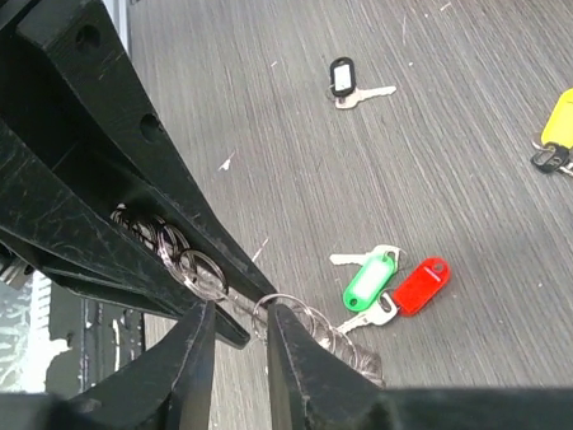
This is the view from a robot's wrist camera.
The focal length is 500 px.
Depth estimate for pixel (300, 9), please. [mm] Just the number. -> 547
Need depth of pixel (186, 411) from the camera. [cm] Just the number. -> 8.9
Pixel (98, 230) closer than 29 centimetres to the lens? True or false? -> true
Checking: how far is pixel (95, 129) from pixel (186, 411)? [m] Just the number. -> 0.091
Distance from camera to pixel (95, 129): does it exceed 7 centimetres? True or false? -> true
